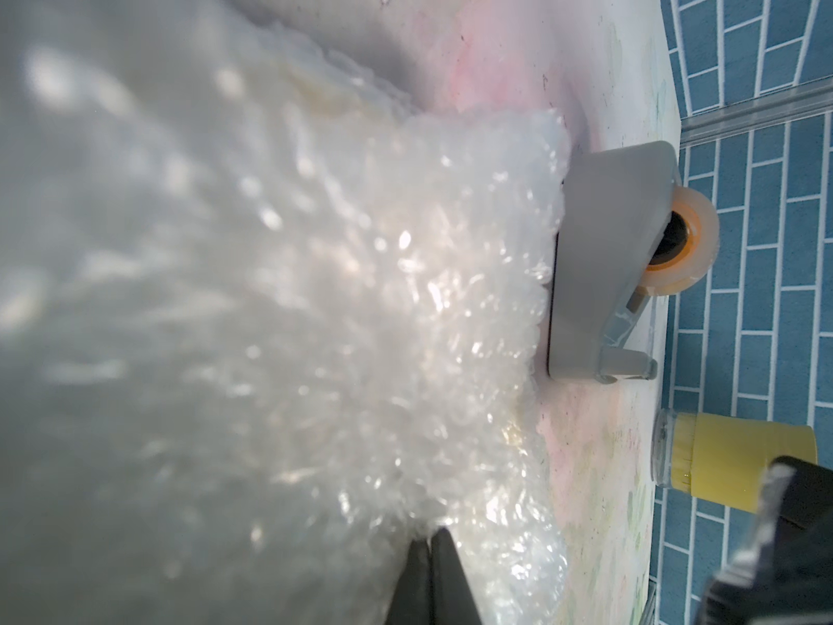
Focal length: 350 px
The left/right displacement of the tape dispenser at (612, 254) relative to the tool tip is 0.089 metres right.
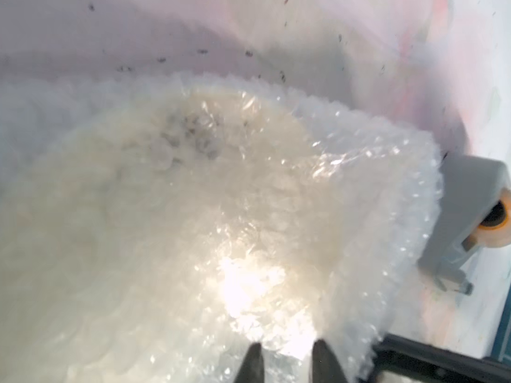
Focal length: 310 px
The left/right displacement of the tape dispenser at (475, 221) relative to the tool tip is 0.151 metres right.
